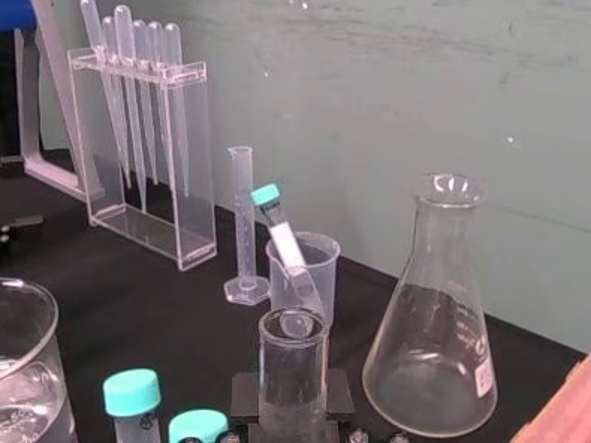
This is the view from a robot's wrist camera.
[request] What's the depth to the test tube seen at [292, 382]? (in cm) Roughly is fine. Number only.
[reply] 15
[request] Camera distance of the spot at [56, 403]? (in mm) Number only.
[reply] 285
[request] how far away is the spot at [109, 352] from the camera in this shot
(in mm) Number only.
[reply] 448
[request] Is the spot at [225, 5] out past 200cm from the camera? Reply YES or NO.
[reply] NO.
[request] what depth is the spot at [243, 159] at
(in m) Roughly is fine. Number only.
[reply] 0.47
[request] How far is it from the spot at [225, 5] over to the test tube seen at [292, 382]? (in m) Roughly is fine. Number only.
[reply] 0.90
